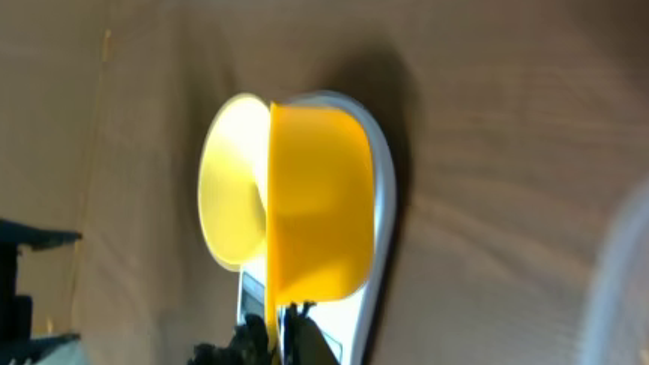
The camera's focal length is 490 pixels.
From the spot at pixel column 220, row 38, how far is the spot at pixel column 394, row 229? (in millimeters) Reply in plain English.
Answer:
About 349 mm, straight-line.
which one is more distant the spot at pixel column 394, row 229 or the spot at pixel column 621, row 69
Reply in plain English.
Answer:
It would be the spot at pixel column 394, row 229.
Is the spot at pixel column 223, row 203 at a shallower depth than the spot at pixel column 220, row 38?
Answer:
Yep.
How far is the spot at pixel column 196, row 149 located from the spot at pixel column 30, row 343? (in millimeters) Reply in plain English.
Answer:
281 mm
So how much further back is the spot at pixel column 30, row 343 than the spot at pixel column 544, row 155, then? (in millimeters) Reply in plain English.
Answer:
About 142 mm further away.
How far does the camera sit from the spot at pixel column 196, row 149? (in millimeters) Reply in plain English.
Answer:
I'd estimate 589 mm.
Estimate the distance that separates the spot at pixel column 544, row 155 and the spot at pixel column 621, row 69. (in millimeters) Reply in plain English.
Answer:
They're about 50 mm apart.
